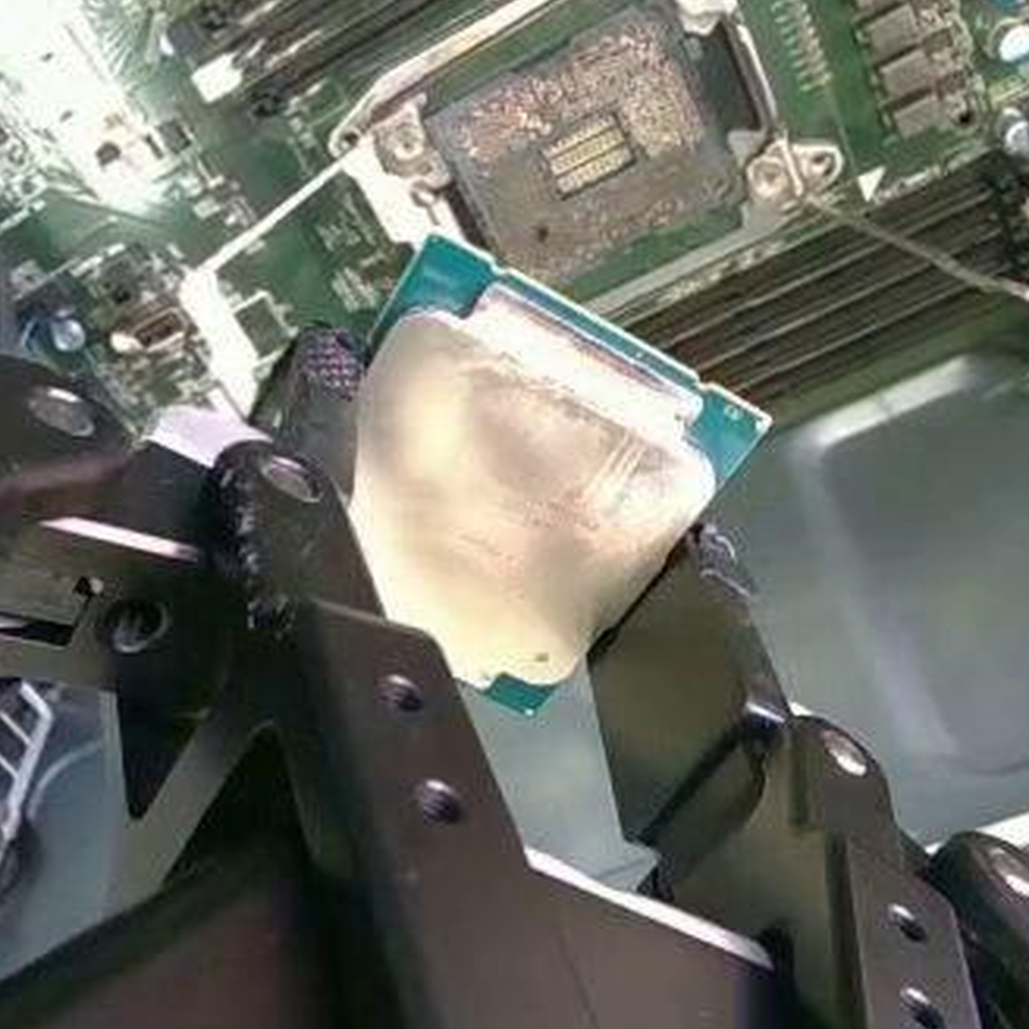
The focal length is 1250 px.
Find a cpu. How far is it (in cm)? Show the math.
Pixel: (531, 487)
Edges: (367, 343), (649, 578)
Span in the image = sqrt((649 - 367)**2 + (578 - 343)**2) = 367 px
Real span ~ 4.4 cm
Depth = focal length * real span / span in the image = 1250 * 4.4 / 367 = 15.0 cm
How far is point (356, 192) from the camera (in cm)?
29.3
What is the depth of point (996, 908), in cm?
10.6
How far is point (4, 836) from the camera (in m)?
0.327
